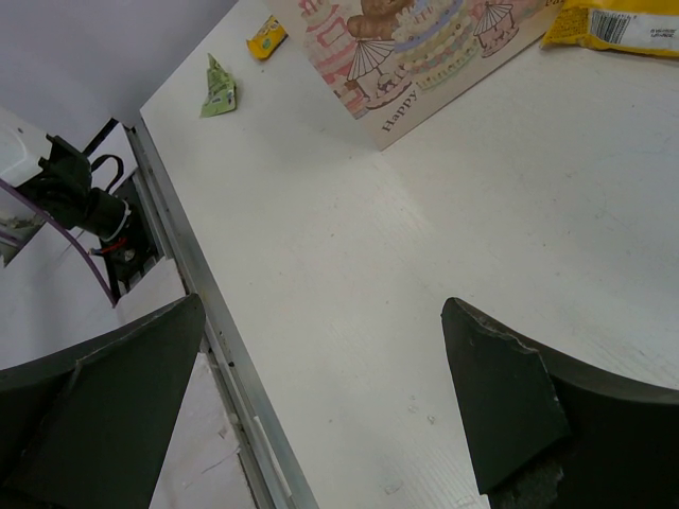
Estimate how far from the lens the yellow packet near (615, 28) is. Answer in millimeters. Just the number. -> 312
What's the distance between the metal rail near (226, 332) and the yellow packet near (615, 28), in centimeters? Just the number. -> 43
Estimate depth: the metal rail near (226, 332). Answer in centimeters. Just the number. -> 43
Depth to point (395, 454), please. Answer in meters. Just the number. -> 0.29
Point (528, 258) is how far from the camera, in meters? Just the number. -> 0.30
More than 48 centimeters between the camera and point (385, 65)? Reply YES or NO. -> NO
